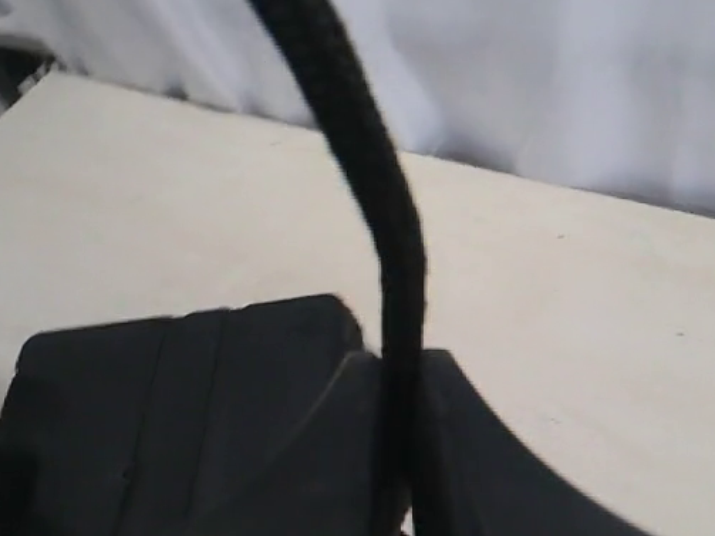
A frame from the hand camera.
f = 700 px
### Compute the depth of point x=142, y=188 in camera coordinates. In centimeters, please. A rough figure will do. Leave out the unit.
64

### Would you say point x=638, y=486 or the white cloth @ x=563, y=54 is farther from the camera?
white cloth @ x=563, y=54

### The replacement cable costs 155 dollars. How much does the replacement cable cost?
155 dollars

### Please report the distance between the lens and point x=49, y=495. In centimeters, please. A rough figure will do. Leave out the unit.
39

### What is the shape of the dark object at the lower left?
It is roughly rectangular with rounded corners.

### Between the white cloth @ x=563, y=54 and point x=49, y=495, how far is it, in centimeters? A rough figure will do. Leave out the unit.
40

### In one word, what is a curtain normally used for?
Covering

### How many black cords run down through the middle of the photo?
There is one black cord.

